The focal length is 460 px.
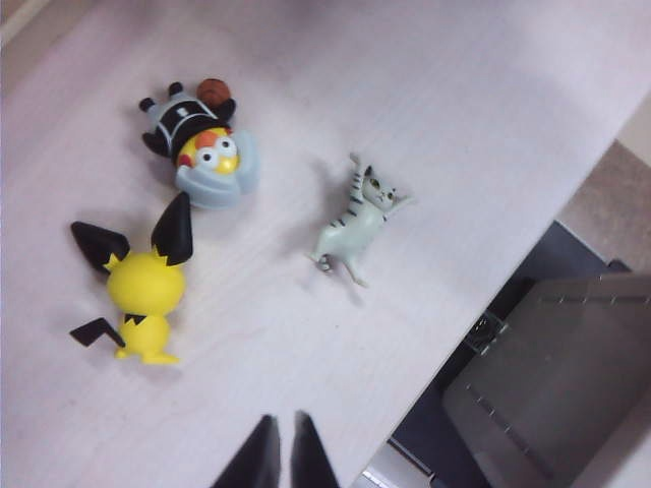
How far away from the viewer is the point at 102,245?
21.4 centimetres

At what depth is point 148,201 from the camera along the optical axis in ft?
0.748

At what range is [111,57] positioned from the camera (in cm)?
22.8

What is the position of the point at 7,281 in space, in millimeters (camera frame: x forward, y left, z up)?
(224, 158, -17)

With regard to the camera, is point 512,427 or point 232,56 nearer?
point 232,56

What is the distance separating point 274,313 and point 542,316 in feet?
2.003

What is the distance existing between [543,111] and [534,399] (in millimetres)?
443

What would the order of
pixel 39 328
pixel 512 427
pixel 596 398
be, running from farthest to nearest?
pixel 512 427 > pixel 596 398 > pixel 39 328

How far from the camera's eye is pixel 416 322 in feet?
0.774

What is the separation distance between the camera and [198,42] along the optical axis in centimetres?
23.1

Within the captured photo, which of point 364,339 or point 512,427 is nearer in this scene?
point 364,339

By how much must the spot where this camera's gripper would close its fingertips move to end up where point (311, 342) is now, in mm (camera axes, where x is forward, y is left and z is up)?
(138, 2, -11)

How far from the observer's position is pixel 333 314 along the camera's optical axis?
0.233m

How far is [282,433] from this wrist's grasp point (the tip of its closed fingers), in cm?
14.8

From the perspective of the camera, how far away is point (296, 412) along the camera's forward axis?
0.231 m

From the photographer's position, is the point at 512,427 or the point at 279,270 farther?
the point at 512,427

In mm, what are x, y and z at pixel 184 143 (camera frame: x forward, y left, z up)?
(202, 65, 44)

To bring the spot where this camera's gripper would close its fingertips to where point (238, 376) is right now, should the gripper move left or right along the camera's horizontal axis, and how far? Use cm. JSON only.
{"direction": "left", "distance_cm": 3.8}

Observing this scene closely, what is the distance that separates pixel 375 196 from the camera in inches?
8.61

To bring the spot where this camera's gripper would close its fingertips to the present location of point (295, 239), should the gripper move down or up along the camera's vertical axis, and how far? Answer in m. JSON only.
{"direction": "up", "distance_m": 0.041}

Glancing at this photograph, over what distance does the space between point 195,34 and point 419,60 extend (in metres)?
0.113

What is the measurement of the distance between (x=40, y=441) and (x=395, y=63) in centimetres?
25.6

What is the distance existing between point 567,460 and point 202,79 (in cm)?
45.8

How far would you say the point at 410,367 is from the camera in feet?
0.772

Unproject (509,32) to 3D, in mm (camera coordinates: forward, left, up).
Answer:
(241, -91, 111)

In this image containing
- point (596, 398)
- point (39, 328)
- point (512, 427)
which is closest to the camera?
point (39, 328)

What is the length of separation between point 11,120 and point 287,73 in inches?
5.34
